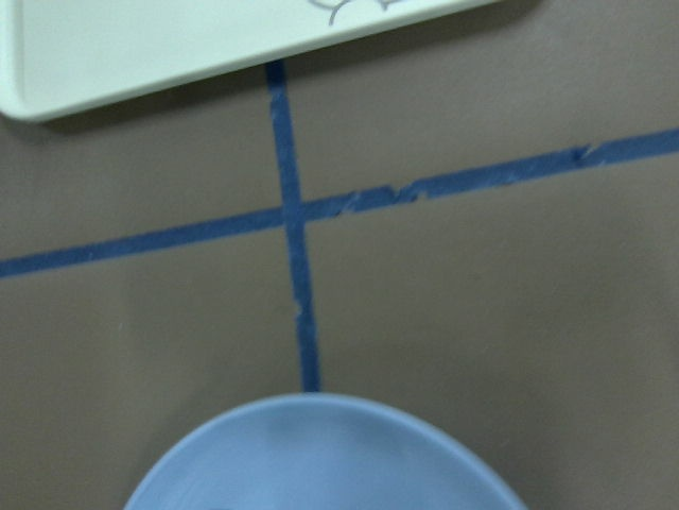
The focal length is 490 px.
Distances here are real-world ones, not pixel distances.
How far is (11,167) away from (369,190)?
21.6cm

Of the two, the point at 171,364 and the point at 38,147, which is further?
the point at 38,147

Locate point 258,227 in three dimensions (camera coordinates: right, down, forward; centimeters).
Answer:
(-4.3, -1.3, 25.6)

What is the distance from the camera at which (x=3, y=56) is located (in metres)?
0.298

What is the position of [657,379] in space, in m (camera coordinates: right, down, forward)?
(0.138, 0.055, 0.212)

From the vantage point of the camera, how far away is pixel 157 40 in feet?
0.903

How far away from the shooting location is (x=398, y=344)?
0.772 feet

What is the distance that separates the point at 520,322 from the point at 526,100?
0.348 ft

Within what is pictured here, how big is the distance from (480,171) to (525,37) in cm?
7.0

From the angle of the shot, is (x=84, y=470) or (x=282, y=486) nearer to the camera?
(x=282, y=486)

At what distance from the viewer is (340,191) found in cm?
24.8

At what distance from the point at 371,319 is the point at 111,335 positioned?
143mm

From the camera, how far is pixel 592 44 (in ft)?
0.760

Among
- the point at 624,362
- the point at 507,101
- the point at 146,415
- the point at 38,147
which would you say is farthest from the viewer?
the point at 38,147

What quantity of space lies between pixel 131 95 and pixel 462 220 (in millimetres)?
197

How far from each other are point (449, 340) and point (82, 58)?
261mm

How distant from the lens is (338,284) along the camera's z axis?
0.800 ft

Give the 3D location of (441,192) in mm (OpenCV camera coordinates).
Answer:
(50, -29, 239)

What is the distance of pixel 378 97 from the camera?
25.0 cm

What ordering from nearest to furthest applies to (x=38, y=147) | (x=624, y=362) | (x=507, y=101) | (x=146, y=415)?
(x=624, y=362), (x=507, y=101), (x=146, y=415), (x=38, y=147)

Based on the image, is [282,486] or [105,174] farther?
[105,174]

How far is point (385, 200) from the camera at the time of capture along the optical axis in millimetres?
244

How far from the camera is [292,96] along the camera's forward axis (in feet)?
0.850
